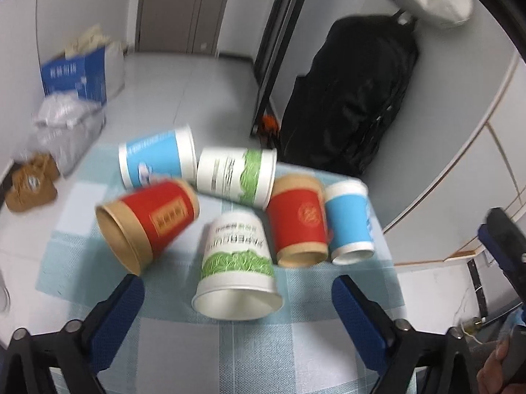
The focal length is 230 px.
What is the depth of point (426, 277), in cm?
80.3
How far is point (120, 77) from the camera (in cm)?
112.0
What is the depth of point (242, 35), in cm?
175.9
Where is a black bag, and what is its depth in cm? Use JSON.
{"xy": [347, 94], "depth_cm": 33.9}
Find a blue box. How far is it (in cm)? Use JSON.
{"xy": [73, 76], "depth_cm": 71.1}
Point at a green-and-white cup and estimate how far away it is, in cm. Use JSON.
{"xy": [235, 263], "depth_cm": 13.5}
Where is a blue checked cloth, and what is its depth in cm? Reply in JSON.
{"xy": [222, 360], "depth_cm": 14.9}
